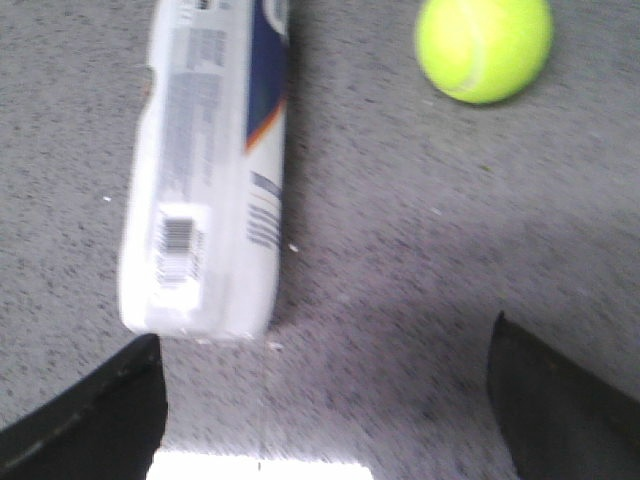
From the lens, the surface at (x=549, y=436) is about 90mm away.
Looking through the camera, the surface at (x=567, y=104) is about 284mm away.
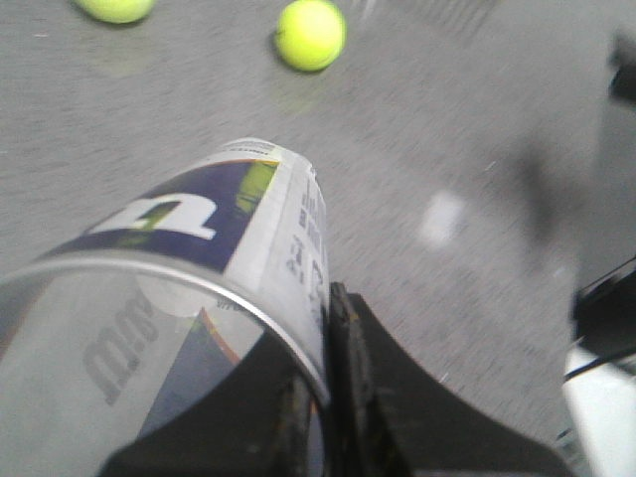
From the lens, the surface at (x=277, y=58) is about 492mm away.
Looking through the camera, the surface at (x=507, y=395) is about 351mm away.
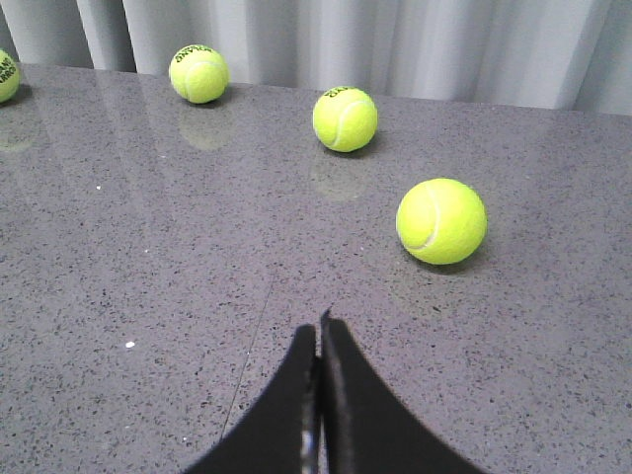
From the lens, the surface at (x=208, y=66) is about 564mm away.
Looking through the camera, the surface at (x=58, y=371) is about 307mm away.
